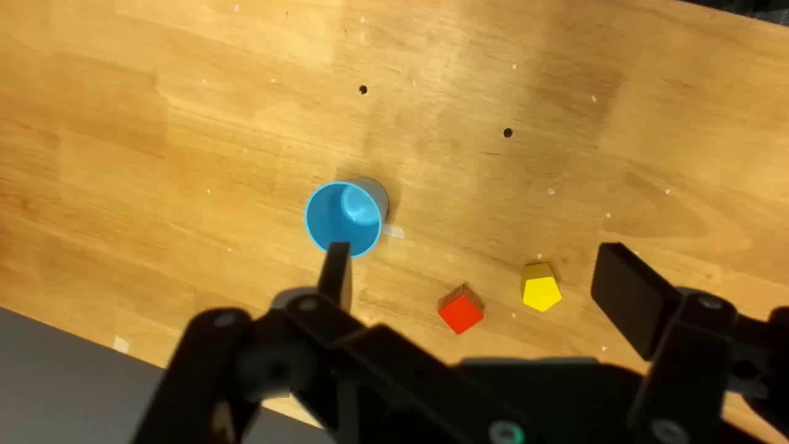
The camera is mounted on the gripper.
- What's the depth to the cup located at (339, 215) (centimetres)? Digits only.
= 50.3
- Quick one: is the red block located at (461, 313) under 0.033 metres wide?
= No.
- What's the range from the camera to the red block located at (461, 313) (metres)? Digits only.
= 0.496
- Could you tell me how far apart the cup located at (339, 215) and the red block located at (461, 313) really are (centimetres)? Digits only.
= 17.3
